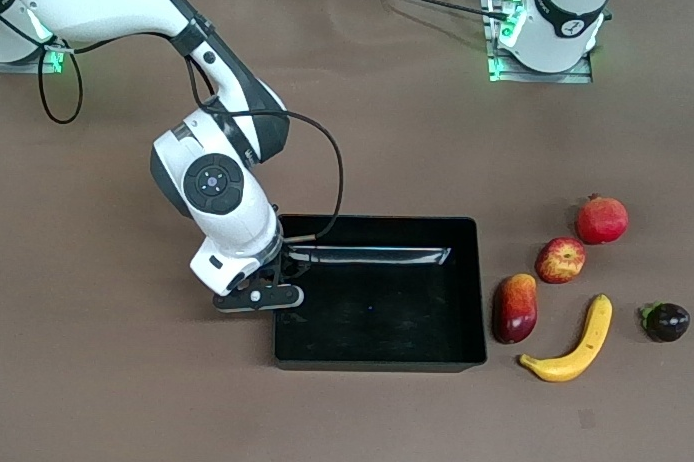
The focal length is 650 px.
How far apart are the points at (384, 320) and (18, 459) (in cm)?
63.0
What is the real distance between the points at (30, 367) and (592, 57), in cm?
118.7
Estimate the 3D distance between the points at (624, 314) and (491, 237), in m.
0.251
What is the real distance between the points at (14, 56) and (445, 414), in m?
1.038
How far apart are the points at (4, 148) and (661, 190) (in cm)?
119.8
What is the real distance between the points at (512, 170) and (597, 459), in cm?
51.8
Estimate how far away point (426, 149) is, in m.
1.203
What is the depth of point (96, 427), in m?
1.041
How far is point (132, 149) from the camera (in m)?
1.208
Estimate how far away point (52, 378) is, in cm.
106.7
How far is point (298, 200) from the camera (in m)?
1.168
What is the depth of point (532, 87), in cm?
124.3
